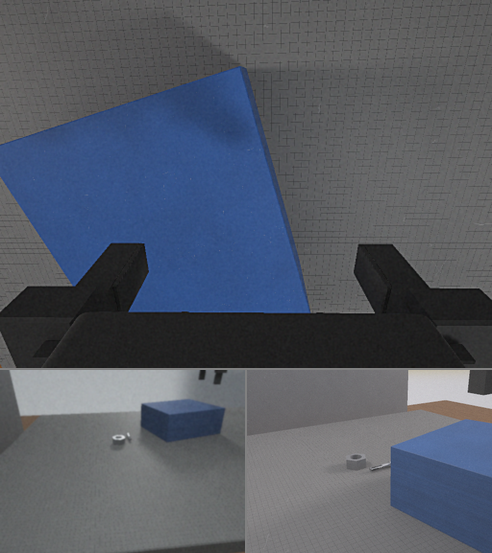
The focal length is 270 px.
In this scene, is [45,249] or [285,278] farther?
[45,249]

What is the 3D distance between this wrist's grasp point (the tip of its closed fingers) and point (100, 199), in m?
0.15

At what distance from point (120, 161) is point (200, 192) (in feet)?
0.21

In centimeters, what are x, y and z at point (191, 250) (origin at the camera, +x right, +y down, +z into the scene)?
(-4.7, 5.6, 23.2)

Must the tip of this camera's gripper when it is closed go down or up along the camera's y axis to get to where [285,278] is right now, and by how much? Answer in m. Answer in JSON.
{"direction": "down", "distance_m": 0.048}

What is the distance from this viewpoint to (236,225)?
0.22 meters

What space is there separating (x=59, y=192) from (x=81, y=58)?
0.14 metres

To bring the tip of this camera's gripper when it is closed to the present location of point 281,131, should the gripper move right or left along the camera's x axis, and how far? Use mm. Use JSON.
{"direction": "right", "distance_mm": 35}

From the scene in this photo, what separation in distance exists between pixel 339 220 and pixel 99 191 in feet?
0.82

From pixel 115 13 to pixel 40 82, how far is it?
0.349 feet

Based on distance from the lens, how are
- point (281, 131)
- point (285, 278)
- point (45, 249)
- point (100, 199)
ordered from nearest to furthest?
1. point (100, 199)
2. point (285, 278)
3. point (281, 131)
4. point (45, 249)

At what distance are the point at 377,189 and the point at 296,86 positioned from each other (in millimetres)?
145

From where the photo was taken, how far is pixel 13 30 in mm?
261

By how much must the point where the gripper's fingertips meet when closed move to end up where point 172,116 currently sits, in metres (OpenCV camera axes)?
(-0.053, -0.081, 0.065)

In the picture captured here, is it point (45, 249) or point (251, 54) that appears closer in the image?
point (251, 54)

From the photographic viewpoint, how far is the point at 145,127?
195 millimetres

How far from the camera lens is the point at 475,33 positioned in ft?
0.81

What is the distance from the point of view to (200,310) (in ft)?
0.84

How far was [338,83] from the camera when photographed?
26.6 centimetres

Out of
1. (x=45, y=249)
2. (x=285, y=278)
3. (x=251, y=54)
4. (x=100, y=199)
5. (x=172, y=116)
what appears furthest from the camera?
(x=45, y=249)

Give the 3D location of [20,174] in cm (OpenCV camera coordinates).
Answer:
(-17.4, -0.7, 21.3)

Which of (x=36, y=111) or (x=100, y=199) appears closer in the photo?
(x=100, y=199)

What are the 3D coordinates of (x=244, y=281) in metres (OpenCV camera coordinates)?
(-0.001, 0.086, 0.242)

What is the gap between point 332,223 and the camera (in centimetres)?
32.4

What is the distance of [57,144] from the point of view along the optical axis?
0.664ft

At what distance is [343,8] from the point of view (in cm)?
24.3

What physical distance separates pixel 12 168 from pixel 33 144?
0.096 feet
